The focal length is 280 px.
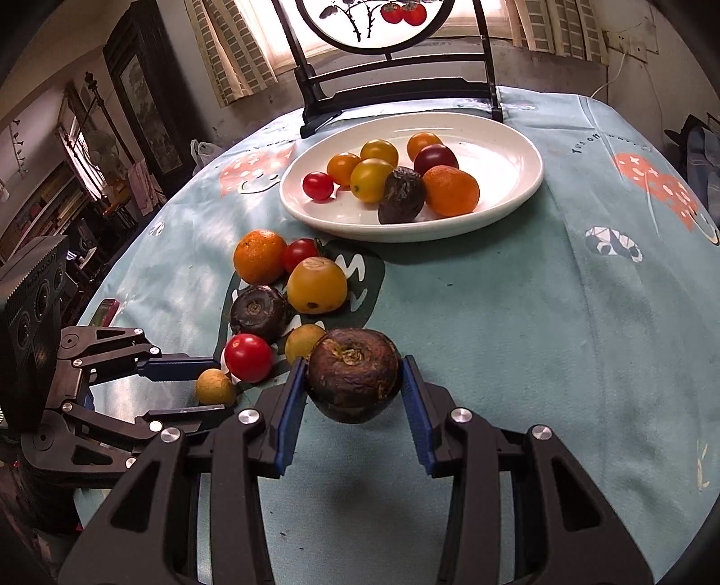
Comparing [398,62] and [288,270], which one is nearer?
[288,270]

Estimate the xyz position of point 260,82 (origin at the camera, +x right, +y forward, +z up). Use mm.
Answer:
(-427, 908, 937)

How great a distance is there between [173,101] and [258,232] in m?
1.64

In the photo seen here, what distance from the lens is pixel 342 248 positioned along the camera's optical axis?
207mm

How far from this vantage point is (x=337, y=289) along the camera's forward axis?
0.17 meters

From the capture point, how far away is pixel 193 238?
1.038 ft

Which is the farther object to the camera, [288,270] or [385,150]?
[385,150]

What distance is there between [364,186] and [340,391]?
0.544 feet

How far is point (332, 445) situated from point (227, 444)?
0.08 meters

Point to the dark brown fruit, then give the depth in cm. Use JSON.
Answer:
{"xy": [354, 374], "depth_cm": 10.5}

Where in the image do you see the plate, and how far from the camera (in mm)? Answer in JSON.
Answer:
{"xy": [518, 198], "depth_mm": 153}

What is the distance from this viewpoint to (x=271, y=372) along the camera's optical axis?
166mm

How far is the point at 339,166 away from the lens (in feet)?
0.81

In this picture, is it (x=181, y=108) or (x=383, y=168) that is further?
(x=181, y=108)

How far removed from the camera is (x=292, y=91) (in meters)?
1.01

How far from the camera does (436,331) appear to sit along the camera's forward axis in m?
0.15

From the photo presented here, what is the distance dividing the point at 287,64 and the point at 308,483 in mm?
1398

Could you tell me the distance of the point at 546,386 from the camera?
0.11 metres

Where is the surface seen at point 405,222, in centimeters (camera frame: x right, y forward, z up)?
(3.4, 18.9, 5.0)
